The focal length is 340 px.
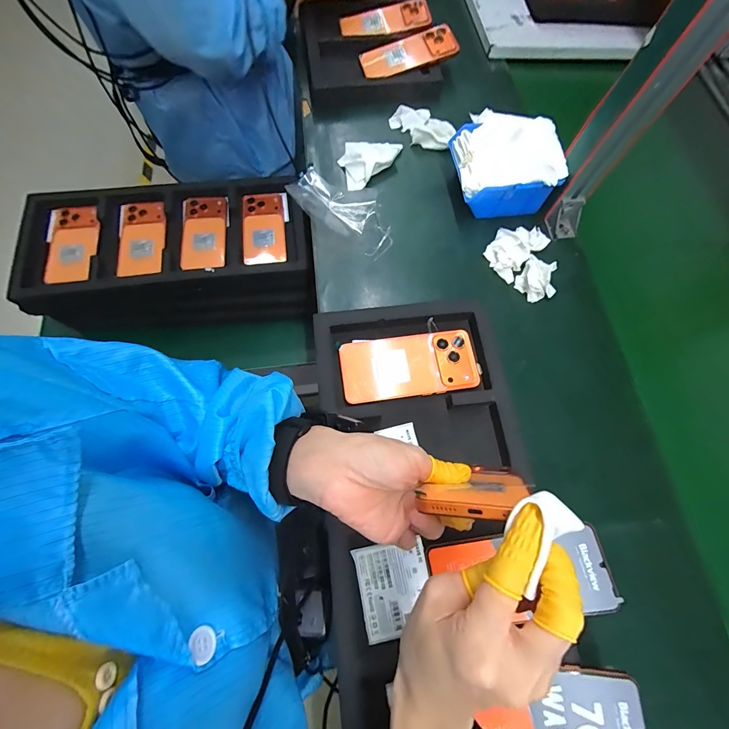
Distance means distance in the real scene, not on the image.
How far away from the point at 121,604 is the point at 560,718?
1.183 feet

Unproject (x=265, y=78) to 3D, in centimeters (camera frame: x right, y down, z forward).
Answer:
(-17.9, -51.5, 61.9)

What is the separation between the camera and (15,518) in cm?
15.9

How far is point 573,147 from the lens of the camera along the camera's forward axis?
443 millimetres

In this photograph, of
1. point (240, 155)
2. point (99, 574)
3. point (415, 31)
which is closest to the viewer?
point (99, 574)

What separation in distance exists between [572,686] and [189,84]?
3.105 ft

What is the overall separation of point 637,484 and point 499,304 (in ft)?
0.871

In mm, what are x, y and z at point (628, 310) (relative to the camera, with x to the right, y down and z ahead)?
(887, -181, 1154)

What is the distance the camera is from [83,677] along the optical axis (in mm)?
166

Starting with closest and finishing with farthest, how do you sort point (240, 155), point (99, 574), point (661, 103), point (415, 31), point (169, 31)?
point (99, 574)
point (661, 103)
point (169, 31)
point (415, 31)
point (240, 155)

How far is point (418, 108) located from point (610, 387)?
0.519 meters

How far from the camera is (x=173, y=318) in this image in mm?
641

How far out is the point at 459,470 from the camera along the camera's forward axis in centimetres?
27.6

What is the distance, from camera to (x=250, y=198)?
651mm

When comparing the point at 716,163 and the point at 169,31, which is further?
the point at 716,163

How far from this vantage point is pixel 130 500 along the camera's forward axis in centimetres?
21.0

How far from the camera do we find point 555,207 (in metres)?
0.491

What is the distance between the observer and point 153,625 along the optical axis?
186mm

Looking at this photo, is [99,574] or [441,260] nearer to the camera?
[99,574]

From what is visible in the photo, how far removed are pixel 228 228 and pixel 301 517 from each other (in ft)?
1.731

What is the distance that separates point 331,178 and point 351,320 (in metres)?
0.256

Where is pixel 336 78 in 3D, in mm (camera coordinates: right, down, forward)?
(-47, -475, 571)

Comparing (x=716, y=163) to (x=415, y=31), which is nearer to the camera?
(x=415, y=31)
